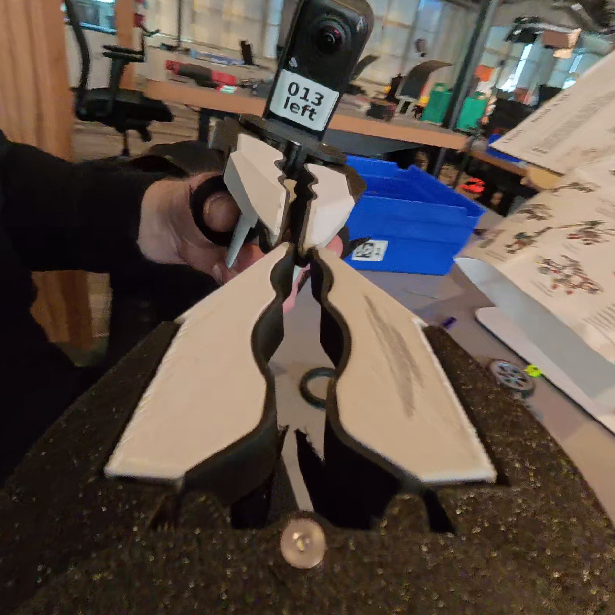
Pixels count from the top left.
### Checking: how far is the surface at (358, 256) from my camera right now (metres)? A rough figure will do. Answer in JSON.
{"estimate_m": 0.50}

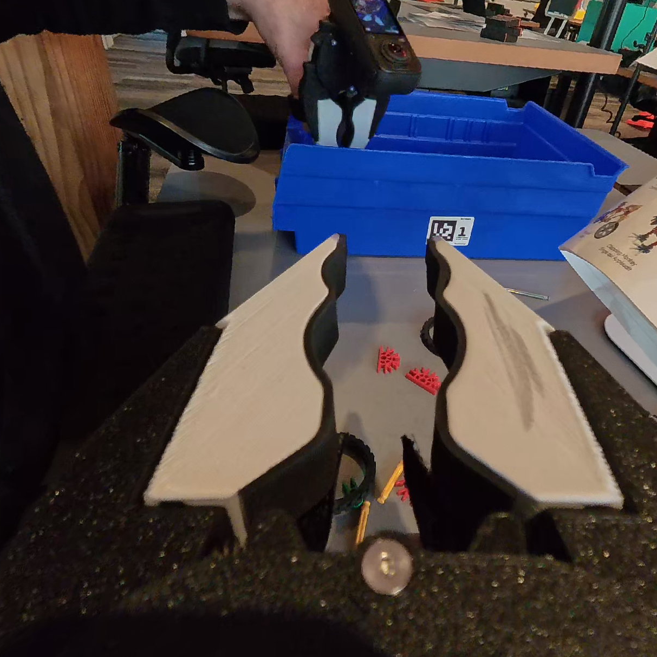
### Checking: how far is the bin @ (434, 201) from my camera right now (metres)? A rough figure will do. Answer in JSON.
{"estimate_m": 0.35}

